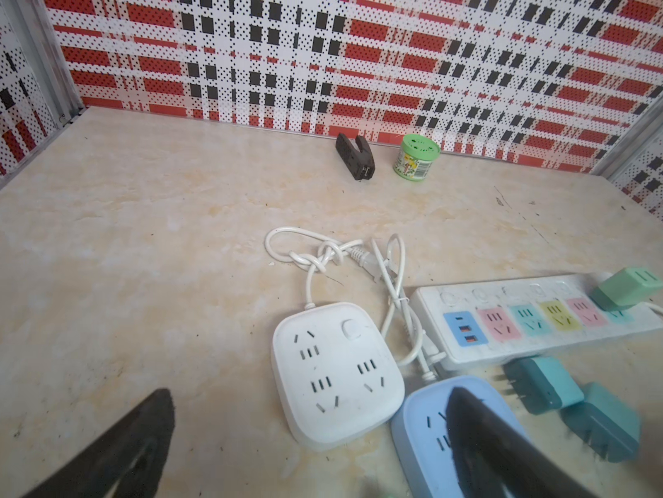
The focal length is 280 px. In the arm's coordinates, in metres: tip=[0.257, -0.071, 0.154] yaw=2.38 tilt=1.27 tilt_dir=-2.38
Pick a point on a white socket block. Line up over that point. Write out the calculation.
White socket block: pixel (335, 370)
Going straight down, the gripper lands at: (272, 486)
Gap right in the image ≈ 0.043 m
Gap up in the image ≈ 0.065 m
Image right, in the arm's axes = (cos(yaw), sin(yaw)) = (cos(2.38), sin(2.38)) = (-0.724, 0.690)
Image up, in the arm's axes = (-sin(yaw), cos(yaw)) = (-0.690, -0.724)
Move = gap right · image right + gap up · image up = 0.043 · (-0.724, 0.690) + 0.065 · (-0.690, -0.724) = (-0.076, -0.017) m
New position = tip + move = (0.257, -0.071) + (-0.076, -0.017) = (0.181, -0.088) m
Length of the move = √((-0.076)² + (-0.017)²) = 0.078 m
Lined up before moving (within 0.02 m)? 0.078 ≥ 0.02, so no
